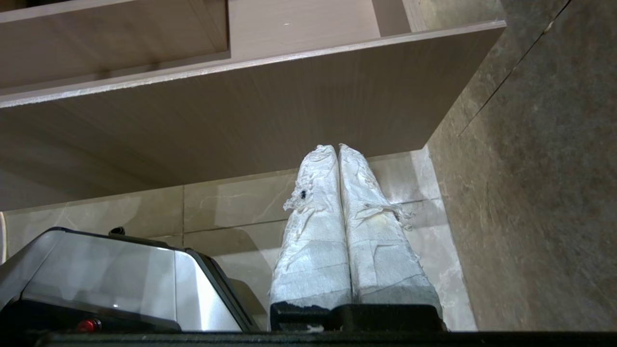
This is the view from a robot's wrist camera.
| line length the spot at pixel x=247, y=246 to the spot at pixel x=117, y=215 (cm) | 30.9 |
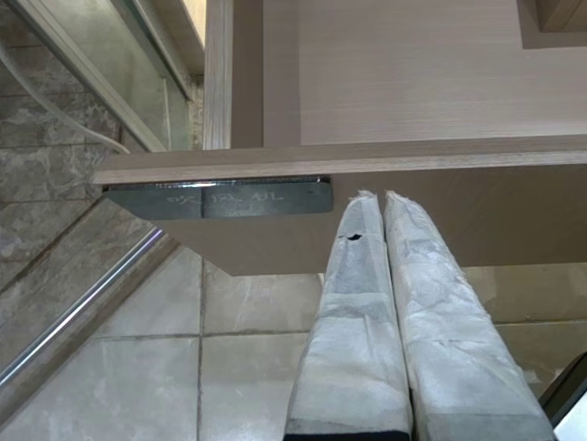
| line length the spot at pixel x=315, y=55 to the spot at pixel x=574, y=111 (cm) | 22.9 |
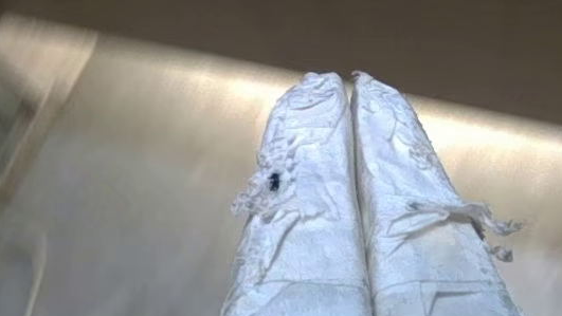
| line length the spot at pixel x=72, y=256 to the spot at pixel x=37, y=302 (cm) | 8.5 |
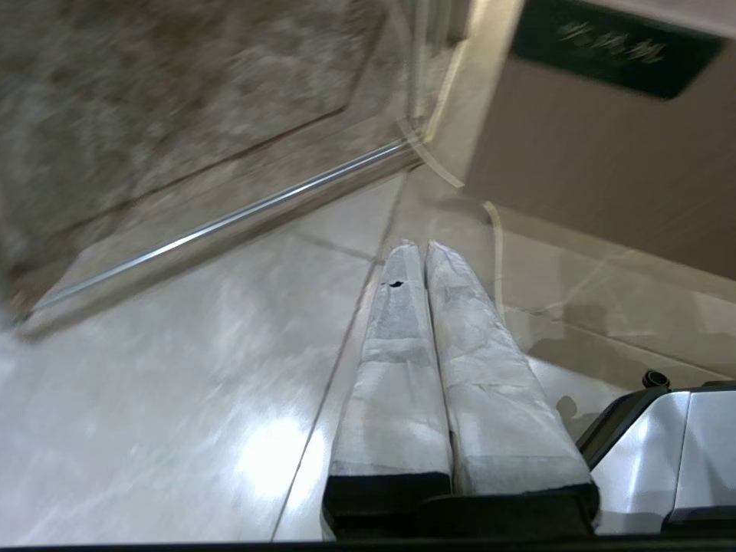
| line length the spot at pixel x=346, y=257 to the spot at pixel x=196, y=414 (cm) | 27.5 |
